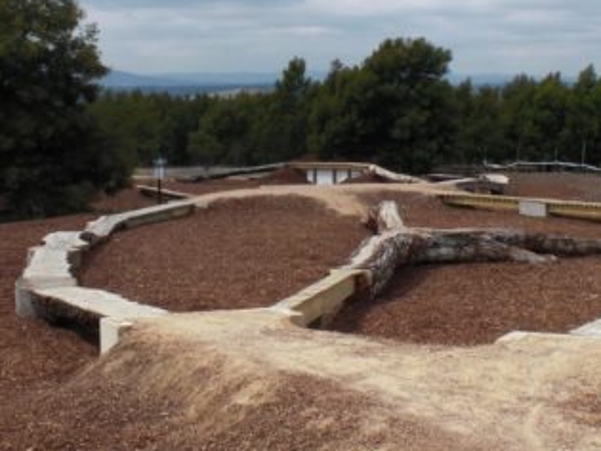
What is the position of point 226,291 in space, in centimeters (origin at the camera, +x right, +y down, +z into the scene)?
(-74, 66, 1120)

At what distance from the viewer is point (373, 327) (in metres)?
9.99

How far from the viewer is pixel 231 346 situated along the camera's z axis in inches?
278

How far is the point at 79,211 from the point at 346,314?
15.7 m

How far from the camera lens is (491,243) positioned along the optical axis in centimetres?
1420

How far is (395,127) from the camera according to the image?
44.8 meters

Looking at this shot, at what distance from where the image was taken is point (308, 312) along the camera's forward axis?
920 cm

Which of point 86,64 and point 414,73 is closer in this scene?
point 86,64

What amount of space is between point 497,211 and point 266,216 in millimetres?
4922

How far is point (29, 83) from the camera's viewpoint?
25.2 meters

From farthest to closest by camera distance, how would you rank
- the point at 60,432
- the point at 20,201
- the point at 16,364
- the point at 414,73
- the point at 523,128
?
the point at 523,128 > the point at 414,73 > the point at 20,201 > the point at 16,364 > the point at 60,432

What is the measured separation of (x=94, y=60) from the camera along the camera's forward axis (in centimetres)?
2582

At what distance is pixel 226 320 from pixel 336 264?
532 centimetres

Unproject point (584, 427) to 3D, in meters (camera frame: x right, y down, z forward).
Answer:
(1.40, 0.99, 5.49)

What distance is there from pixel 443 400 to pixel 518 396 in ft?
1.50

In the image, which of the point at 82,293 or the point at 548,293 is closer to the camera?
the point at 82,293

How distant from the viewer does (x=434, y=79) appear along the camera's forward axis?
152 ft

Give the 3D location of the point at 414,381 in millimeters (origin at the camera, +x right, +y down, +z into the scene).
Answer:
(641, 867, 6250)

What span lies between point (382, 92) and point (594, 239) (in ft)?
100

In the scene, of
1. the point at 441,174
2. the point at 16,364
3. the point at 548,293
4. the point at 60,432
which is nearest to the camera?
the point at 60,432

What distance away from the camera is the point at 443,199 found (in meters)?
23.1

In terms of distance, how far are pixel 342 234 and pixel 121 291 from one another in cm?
585

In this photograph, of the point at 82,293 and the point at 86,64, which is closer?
the point at 82,293
